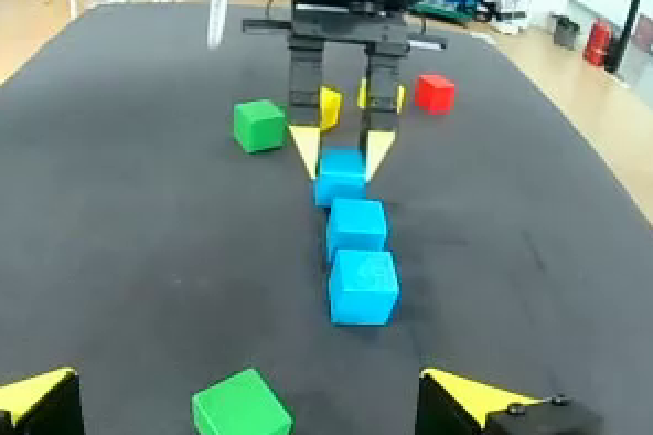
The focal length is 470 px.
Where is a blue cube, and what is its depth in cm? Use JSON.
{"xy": [362, 274], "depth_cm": 23.6}
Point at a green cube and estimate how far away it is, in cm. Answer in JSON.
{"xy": [239, 416], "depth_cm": 17.0}
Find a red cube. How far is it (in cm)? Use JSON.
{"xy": [435, 91], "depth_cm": 44.3}
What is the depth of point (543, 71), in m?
2.998
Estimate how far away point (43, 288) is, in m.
0.247
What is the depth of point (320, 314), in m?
0.251
